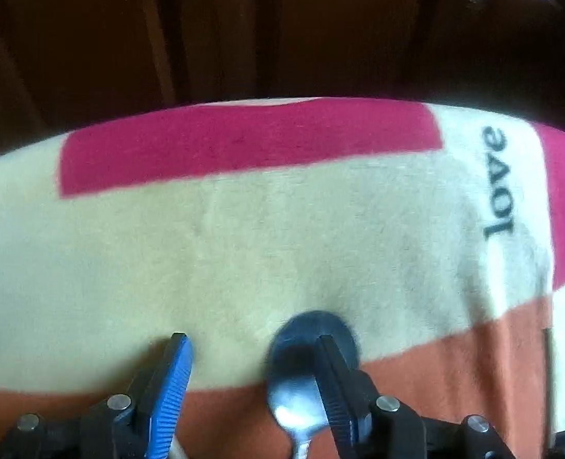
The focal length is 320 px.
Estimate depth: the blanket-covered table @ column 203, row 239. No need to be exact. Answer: 113 millimetres
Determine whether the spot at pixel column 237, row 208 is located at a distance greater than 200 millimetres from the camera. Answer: no
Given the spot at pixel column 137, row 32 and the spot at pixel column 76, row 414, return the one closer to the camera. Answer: the spot at pixel column 76, row 414
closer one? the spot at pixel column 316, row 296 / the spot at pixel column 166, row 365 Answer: the spot at pixel column 166, row 365
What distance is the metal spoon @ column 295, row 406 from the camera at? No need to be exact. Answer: 109 millimetres
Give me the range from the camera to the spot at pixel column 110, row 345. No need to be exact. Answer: 107 millimetres
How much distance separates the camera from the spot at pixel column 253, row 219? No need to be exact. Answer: 115 millimetres
